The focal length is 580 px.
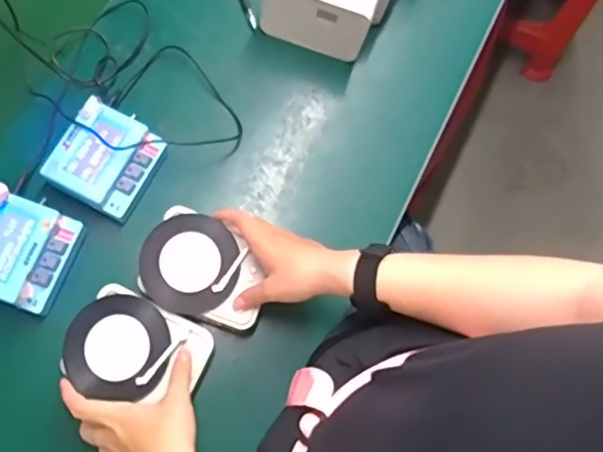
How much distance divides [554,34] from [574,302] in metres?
1.283

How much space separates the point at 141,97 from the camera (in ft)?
2.174

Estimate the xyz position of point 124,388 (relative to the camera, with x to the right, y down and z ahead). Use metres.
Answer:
(-0.165, 0.151, 0.536)

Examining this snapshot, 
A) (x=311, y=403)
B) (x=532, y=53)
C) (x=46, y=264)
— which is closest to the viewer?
(x=311, y=403)

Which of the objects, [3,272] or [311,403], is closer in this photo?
[311,403]

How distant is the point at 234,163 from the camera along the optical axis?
666 millimetres

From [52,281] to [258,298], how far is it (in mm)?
215

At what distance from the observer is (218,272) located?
577 millimetres

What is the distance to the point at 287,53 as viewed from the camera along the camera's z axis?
2.336ft

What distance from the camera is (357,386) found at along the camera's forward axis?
16.74 inches

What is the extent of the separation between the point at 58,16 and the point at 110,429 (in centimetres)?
58.8

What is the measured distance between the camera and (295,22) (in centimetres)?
66.8

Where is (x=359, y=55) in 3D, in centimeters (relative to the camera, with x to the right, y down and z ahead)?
(7.2, -21.5, 72.3)

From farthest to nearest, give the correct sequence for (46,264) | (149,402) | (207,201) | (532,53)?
(532,53), (207,201), (46,264), (149,402)

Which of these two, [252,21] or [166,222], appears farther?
[252,21]

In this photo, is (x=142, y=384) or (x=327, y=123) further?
(x=327, y=123)

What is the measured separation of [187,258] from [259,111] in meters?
0.209

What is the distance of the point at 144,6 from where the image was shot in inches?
26.96

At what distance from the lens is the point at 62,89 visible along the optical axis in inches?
25.68

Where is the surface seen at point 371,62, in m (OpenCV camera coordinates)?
(0.089, -0.211, 0.735)

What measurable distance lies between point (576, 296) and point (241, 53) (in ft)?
1.558

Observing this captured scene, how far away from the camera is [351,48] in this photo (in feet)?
2.262

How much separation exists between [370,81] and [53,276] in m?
0.446
